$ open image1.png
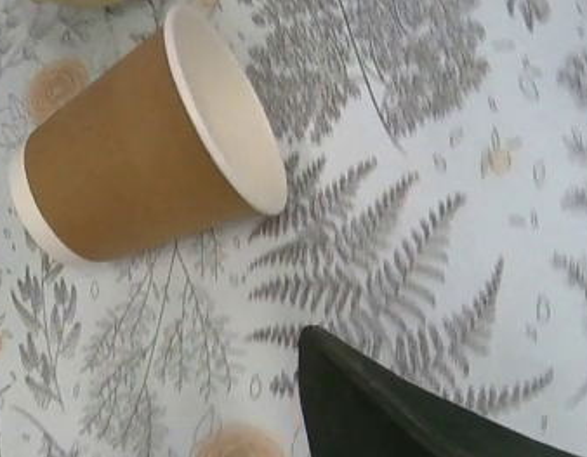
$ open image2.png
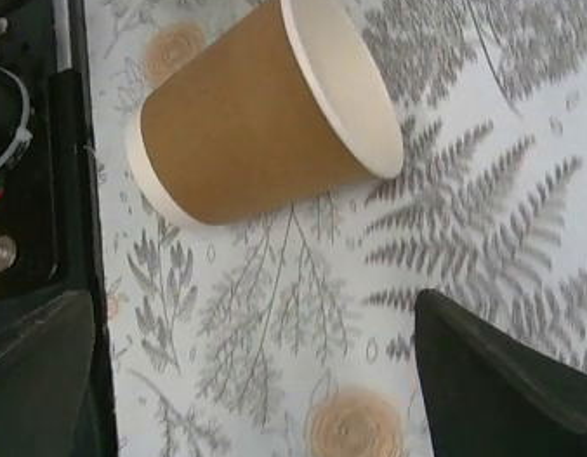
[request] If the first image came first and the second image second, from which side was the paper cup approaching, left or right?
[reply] Left
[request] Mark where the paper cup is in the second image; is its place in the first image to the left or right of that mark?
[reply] Left
